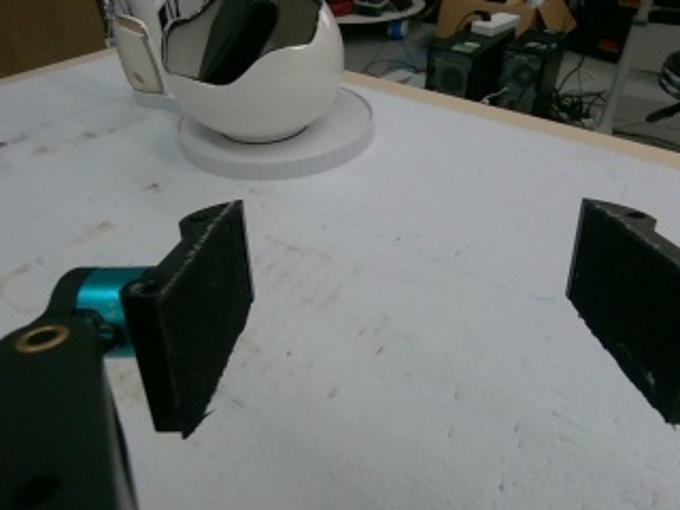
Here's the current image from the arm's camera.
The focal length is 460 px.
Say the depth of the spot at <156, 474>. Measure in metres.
0.184
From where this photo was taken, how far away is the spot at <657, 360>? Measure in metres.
0.080
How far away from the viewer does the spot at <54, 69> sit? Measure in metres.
0.611
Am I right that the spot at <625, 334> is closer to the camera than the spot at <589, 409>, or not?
Yes.
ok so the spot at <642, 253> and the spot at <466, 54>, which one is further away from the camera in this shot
spot at <466, 54>
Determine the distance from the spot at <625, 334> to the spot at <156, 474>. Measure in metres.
0.175
